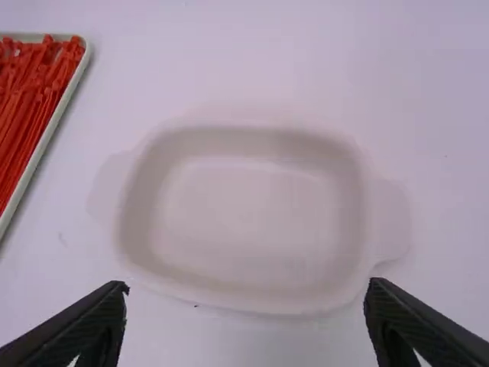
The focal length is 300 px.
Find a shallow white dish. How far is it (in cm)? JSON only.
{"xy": [243, 219], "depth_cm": 25.6}
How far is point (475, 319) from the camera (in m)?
0.211
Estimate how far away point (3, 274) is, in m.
0.261
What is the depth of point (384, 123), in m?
0.283
